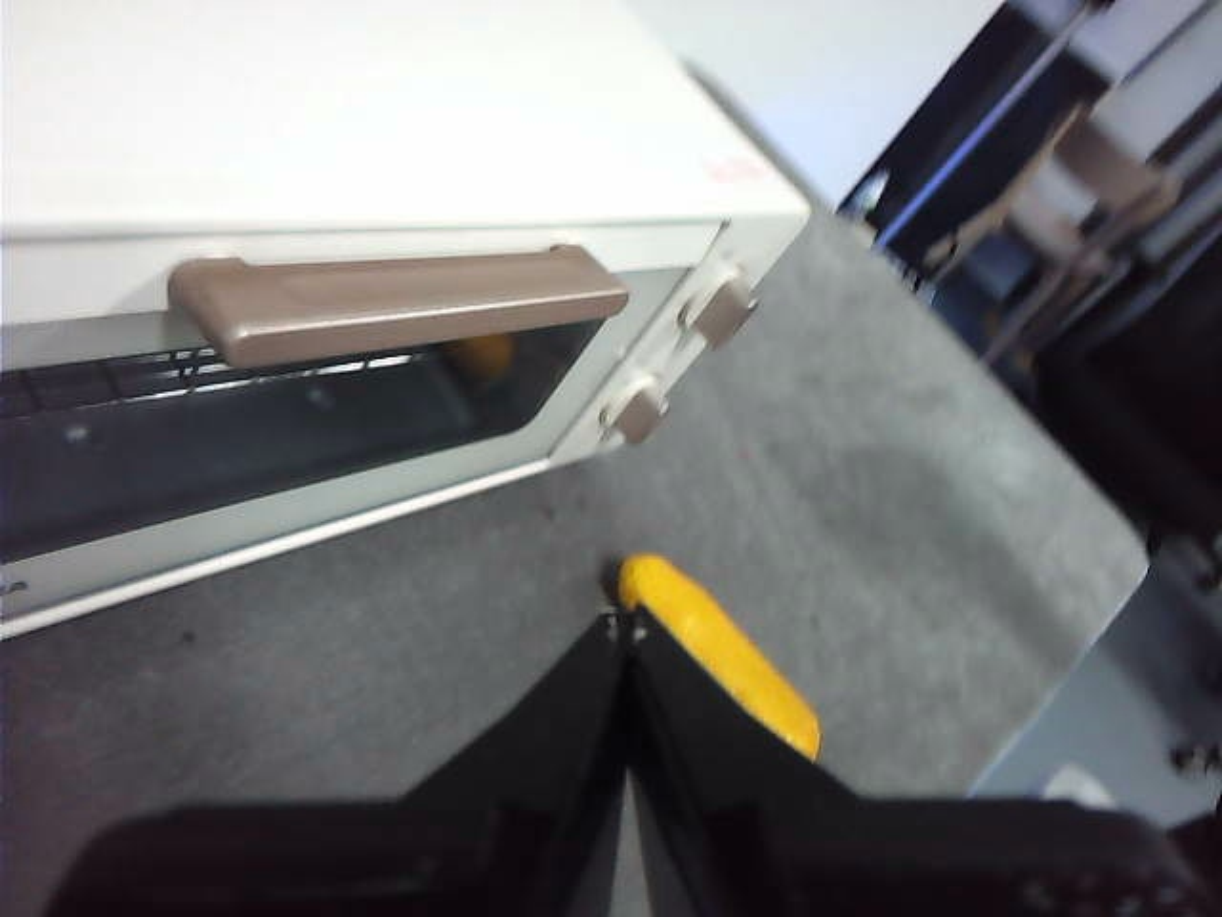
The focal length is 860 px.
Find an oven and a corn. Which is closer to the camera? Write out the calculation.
Oven: pixel (346, 115), depth ≈ 25.0 cm
Corn: pixel (716, 652), depth ≈ 43.5 cm
Depths: 25.0 < 43.5
Closer to the camera: oven
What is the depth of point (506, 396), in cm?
38.8
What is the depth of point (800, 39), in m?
1.168
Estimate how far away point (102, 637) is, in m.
0.326
